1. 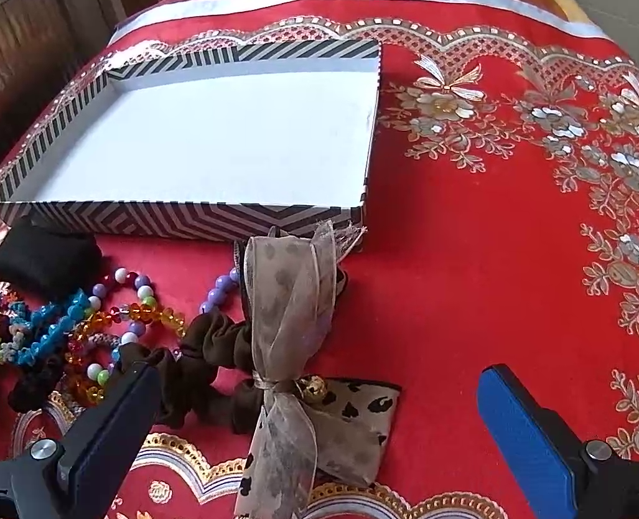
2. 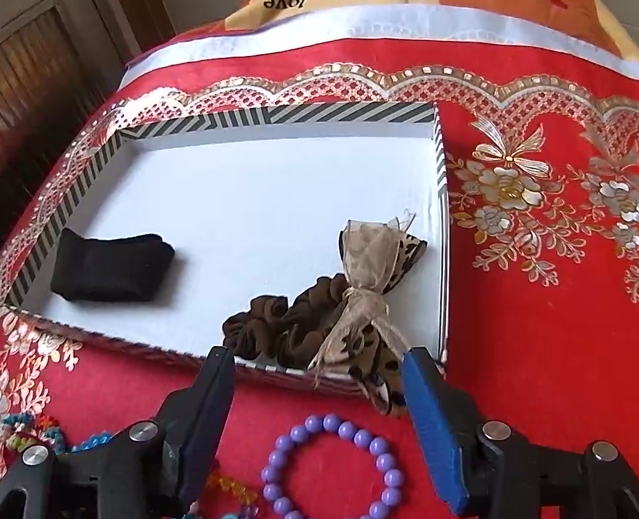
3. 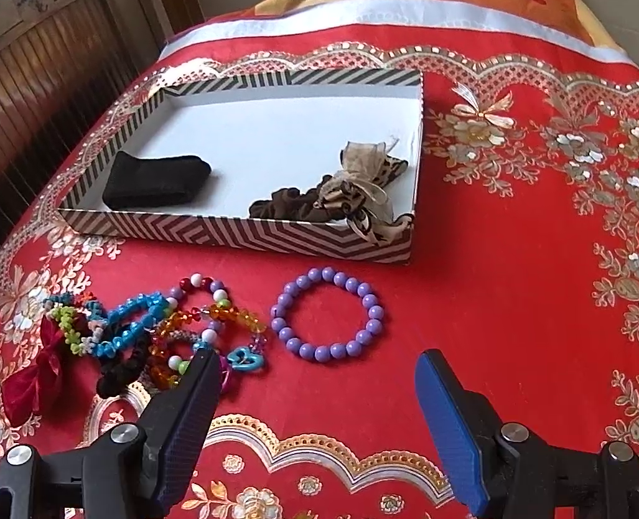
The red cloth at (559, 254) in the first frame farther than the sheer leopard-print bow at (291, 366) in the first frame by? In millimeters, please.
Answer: 58 mm.
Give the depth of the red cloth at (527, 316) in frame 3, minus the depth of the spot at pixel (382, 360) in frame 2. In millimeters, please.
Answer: 61 mm.
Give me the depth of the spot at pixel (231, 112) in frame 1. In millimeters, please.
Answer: 318 mm.
